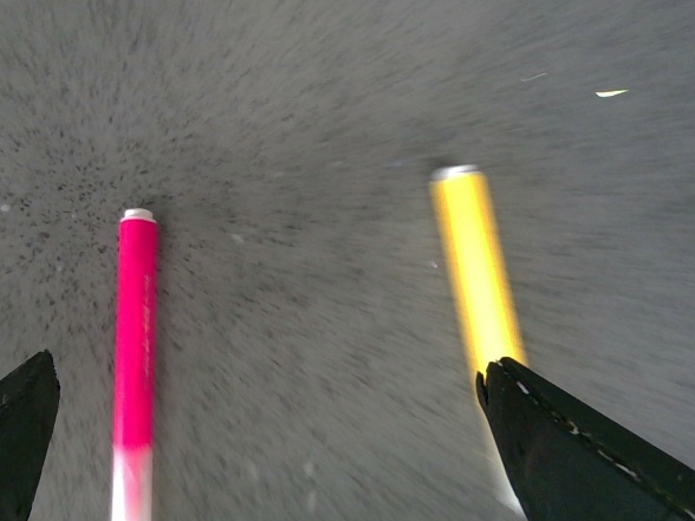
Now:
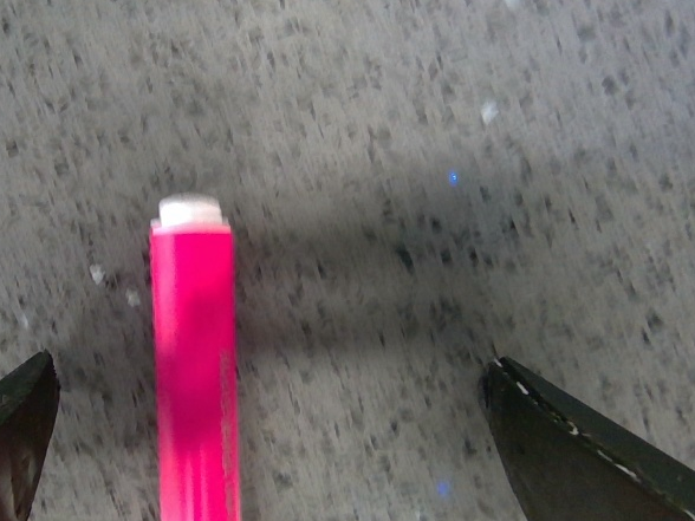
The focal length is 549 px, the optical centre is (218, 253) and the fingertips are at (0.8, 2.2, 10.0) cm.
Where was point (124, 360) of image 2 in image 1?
[105, 285]
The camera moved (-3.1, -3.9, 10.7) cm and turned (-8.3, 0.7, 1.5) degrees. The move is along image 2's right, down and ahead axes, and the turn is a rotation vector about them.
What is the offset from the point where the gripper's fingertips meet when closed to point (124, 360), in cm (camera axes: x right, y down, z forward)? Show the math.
Match in image 1: (105, 285)
Lens distortion: small
With the camera's turn undone = (105, 285) rotated by (8.3, -0.7, -1.5) degrees = (98, 208)
Shift in y = 208 - 360 = -152 px
Pixels from centre = 208 - 253 = -45 px
Depth = (focal length * move down - pixels from centre * move ahead) / shift = (549 * (-3.9) - (-45) * 10.7) / (-152) = (-2141.1 - (-481.5)) / (-152) = -1659.6 / (-152) = 10.9 cm
Right of the camera = (x - centre x) * depth / focal length = (124 - 218) * 10.9 / 549 = -1.9 cm
Down from the camera = (y - centre y) * depth / focal length = (360 - 253) * 10.9 / 549 = 2.1 cm
Offset = (right, down, depth) - fingertips = (-1.9, 2.1, 10.9) - (0.8, 2.2, 10.0) = (-2.7, -0.1, 0.9) cm
Is that point where the fingertips would close? maybe
